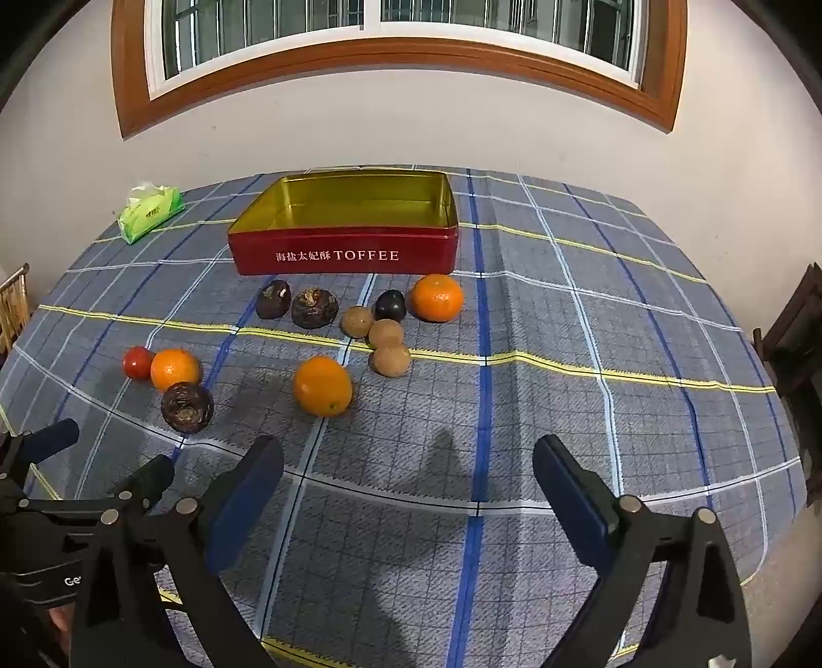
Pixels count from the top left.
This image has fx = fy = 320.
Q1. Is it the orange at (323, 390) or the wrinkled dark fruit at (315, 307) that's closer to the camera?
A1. the orange

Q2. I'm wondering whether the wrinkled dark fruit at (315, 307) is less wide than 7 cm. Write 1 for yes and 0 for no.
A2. 1

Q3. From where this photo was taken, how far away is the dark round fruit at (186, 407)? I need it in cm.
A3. about 17.2 cm

